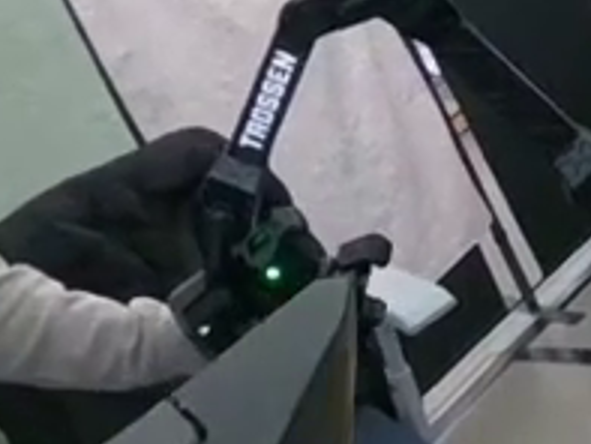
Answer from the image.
Depth to the surface at (136,73), please. I need it in feet.
=> about 7.4 feet
What's the range from the camera to the surface at (328,400), in feet?
=> about 0.3 feet
Which of the surface at (385,37) and the surface at (139,127) is the camera farther from?
=> the surface at (385,37)
Estimate, in the real 3D scene, the distance from the surface at (454,331) to the surface at (385,37). I need it in feet.
=> about 2.8 feet
